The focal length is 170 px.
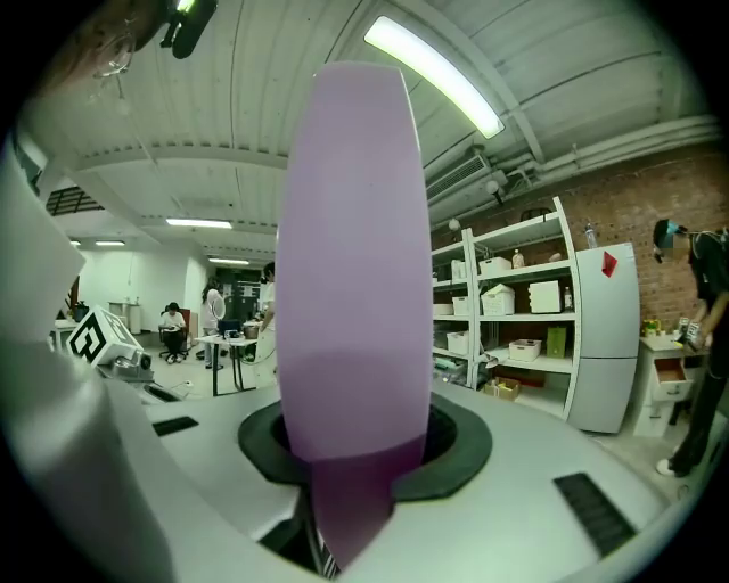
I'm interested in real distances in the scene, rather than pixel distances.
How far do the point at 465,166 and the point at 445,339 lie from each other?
2.167m

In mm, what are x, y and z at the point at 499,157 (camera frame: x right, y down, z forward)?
(1688, -1660, 1519)

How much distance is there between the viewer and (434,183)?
2.002 metres

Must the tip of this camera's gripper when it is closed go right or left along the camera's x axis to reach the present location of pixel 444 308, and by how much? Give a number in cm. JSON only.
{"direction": "right", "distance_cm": 104.5}

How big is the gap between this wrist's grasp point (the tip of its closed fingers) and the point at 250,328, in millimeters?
2265

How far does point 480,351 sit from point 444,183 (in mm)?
2116

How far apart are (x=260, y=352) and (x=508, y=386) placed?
2628 millimetres

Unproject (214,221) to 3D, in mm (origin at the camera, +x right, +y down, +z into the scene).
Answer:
(-2712, -1208, 2372)

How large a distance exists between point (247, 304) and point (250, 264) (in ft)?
4.468

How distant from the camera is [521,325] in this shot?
167.3cm

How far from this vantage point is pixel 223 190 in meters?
2.151

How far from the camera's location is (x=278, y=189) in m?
2.383

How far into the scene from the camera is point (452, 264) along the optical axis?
204.2 centimetres

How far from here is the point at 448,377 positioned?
180.5 cm

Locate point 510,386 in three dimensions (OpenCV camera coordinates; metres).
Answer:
(1.510, 1.022, 1.326)

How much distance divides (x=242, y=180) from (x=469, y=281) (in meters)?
3.445

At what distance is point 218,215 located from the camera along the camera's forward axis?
2845 mm

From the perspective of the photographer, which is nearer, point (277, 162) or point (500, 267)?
point (500, 267)

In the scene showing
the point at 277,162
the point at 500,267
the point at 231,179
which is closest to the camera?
the point at 500,267

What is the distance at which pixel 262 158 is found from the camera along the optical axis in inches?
63.47

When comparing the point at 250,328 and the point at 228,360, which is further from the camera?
the point at 228,360

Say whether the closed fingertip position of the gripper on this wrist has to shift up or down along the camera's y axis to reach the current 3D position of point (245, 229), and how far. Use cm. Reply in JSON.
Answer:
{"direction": "up", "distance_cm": 142.4}

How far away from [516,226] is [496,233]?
0.765 feet

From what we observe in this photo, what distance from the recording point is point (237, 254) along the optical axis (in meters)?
4.718

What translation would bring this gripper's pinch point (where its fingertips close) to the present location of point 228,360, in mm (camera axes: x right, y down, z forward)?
(-3000, 1518, 2896)

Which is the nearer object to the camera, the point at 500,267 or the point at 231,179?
the point at 500,267

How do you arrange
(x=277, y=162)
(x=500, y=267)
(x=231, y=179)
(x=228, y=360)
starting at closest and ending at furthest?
(x=500, y=267)
(x=277, y=162)
(x=231, y=179)
(x=228, y=360)
